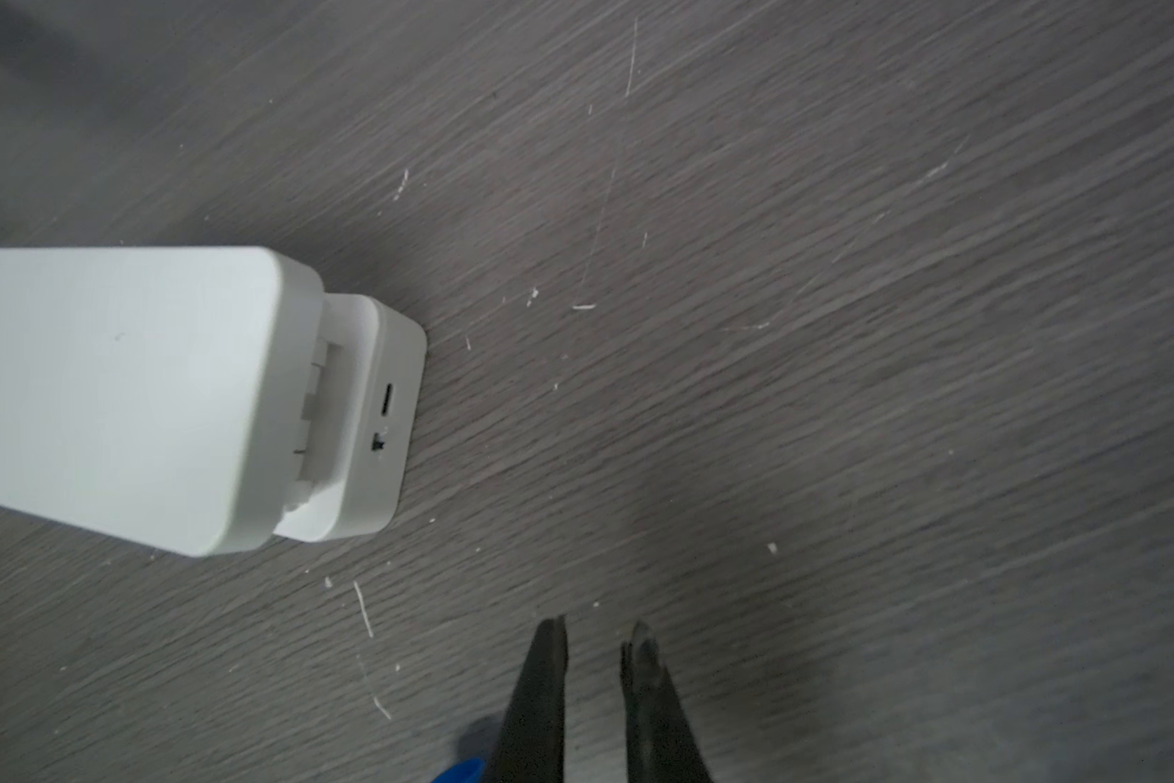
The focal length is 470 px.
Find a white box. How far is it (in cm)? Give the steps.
Location: (147, 387)
Edges: (194, 247), (194, 557)
Apparent size = 557 - 247 = 310 px
True size: about 6.9 cm
Depth = focal length * true size / apparent size = 470 * 6.9 / 310 = 10.5 cm
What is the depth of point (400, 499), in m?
0.152
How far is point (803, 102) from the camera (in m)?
0.137
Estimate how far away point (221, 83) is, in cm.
22.1
